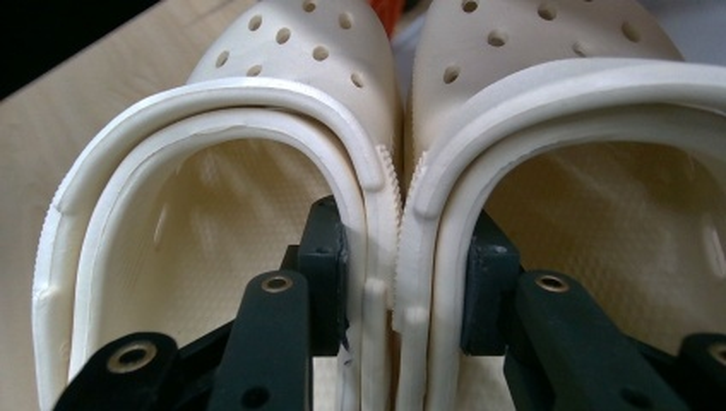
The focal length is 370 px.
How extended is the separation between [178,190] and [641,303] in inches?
6.61

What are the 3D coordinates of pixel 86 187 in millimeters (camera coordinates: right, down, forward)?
(-69, -4, 93)

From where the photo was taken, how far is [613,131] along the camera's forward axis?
0.072 meters

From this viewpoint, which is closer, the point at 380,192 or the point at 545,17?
the point at 380,192

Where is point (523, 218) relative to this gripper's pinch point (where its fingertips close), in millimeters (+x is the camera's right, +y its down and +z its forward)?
(58, -1, 41)

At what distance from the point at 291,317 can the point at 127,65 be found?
388mm

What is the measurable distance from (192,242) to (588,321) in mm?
153

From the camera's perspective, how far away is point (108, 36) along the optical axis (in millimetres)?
387

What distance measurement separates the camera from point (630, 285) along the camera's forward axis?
0.419 feet

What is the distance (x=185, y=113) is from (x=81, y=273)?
51 millimetres

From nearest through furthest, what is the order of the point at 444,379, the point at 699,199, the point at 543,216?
the point at 444,379 < the point at 699,199 < the point at 543,216

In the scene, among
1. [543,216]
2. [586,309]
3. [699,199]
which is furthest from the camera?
[543,216]

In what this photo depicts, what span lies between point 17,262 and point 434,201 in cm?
31.7

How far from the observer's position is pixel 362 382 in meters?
0.093

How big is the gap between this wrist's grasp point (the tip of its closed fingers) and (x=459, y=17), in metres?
0.078

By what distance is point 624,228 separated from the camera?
137mm

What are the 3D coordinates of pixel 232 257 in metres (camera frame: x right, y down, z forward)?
(-0.061, 0.025, 0.175)

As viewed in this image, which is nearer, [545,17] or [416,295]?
[416,295]

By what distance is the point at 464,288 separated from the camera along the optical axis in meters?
0.083

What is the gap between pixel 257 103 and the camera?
90mm

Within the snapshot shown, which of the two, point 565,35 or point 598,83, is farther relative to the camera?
point 565,35

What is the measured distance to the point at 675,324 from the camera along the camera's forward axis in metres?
0.113

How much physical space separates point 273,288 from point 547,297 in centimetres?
5.1

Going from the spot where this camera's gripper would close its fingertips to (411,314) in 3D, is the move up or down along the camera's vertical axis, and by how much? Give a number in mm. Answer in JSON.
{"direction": "down", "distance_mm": 18}

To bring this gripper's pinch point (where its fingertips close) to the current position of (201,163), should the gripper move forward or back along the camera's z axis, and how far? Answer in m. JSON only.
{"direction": "forward", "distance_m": 0.035}

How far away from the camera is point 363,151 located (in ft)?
0.290

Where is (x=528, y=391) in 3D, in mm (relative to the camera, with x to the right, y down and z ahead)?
(29, 32, 64)
